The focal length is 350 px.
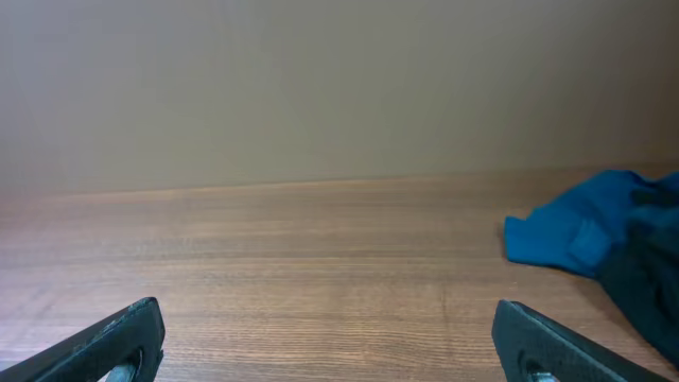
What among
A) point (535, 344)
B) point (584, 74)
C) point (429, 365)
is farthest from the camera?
point (584, 74)

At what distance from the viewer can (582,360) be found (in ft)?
0.209

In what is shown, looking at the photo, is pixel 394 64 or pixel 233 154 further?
pixel 233 154

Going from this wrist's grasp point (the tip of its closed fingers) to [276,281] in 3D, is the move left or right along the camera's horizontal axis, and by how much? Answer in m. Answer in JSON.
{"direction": "left", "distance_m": 0.068}

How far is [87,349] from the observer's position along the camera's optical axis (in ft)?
0.214

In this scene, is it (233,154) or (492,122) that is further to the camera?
(233,154)

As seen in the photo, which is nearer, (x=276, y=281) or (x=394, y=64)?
(x=276, y=281)

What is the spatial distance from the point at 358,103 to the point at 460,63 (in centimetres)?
17.0

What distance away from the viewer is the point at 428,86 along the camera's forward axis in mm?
551

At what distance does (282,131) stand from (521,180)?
16.15 inches

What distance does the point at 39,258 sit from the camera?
1.579 ft

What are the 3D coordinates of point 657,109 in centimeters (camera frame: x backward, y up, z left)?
(-53.7, 12.6, -50.5)

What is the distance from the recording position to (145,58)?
22.23 inches

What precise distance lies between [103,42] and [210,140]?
8.87 inches

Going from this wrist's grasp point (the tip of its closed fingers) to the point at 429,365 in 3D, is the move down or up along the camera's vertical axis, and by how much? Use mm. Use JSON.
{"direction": "down", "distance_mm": 110}

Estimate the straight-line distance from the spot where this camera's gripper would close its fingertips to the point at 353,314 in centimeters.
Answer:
26.0

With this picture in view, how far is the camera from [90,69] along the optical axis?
0.581 meters

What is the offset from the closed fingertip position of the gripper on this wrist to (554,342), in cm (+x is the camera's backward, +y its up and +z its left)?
(2.4, 0.3, -4.6)

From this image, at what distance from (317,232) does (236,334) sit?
184 millimetres

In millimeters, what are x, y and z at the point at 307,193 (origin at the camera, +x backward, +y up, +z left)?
(-590, -7, 50)

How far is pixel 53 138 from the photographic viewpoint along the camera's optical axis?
65.0 centimetres

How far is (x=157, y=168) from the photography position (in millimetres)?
660

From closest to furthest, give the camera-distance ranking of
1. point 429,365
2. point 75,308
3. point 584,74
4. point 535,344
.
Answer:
point 535,344, point 429,365, point 75,308, point 584,74

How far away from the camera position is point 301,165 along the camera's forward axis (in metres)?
0.632

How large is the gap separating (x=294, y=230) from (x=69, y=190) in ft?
1.760

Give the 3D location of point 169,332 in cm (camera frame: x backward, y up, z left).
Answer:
(-33.9, -14.2, 16.6)

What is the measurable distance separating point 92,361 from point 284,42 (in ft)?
1.767
